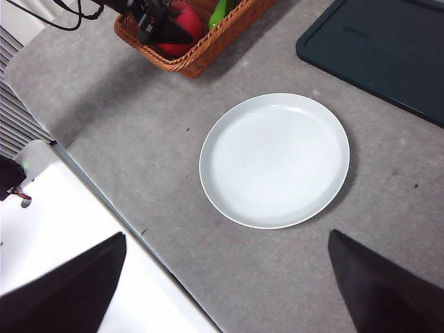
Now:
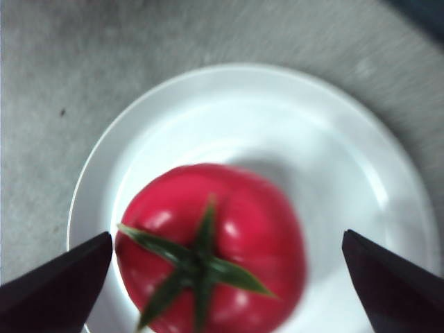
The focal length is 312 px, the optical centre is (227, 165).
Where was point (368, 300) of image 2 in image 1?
on the gripper
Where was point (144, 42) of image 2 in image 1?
[224, 97]
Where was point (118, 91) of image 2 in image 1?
[214, 117]
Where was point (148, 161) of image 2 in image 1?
[230, 139]
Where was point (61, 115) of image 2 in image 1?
[187, 130]
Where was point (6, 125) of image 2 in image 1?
[159, 139]
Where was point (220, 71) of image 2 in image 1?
[259, 98]
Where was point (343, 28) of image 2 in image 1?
[306, 80]
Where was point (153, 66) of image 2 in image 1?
[228, 105]
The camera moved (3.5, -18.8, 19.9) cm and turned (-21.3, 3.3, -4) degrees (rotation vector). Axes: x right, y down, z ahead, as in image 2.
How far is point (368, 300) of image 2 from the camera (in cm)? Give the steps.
Match in image 1: it moves with the camera, so can't triangulate
Depth by eye ≈ 10.5 cm
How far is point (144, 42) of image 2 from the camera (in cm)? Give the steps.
Match in image 1: (224, 97)
Lens distortion: small
Corrected for the turn = (224, 97) rotated by (21.3, -3.3, 4) degrees = (214, -43)
Disparity in y = -43 - 42 = -85 px
Pixels from centre = -43 - 165 = -208 px
Depth = (focal length · move down - pixels from centre · move ahead) / disparity = (312 · (-18.8) - (-208) · 19.9) / (-85) = (-5865.6 - (-4139.2)) / (-85) = -1726.4 / (-85) = 20.3 cm
